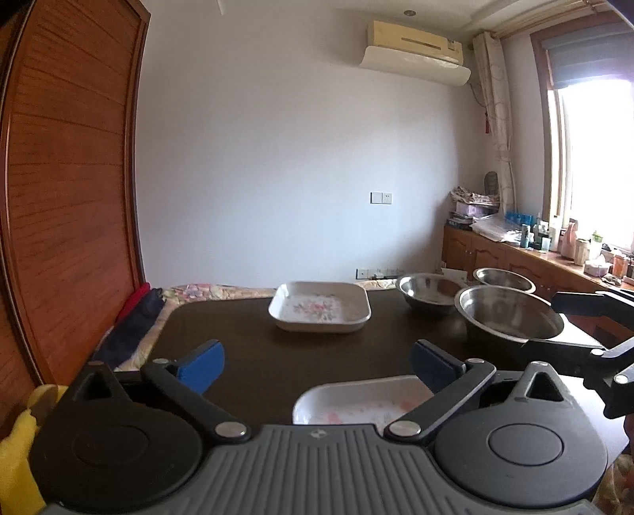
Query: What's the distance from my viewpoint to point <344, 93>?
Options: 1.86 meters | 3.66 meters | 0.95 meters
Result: 1.86 meters
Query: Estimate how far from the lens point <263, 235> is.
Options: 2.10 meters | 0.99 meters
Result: 2.10 meters
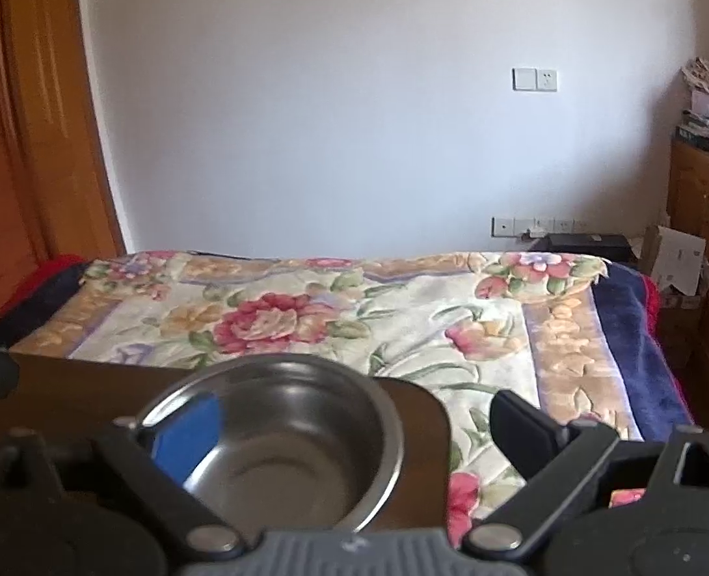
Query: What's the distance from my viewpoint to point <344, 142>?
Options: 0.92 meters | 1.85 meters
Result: 1.85 meters
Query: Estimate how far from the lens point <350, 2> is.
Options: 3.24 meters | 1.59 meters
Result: 1.59 meters
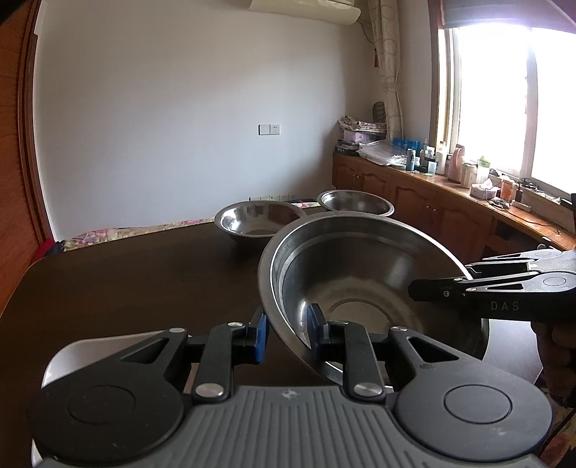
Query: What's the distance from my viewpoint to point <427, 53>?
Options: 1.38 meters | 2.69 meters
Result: 1.38 meters
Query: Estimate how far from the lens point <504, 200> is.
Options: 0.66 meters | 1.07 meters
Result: 1.07 meters
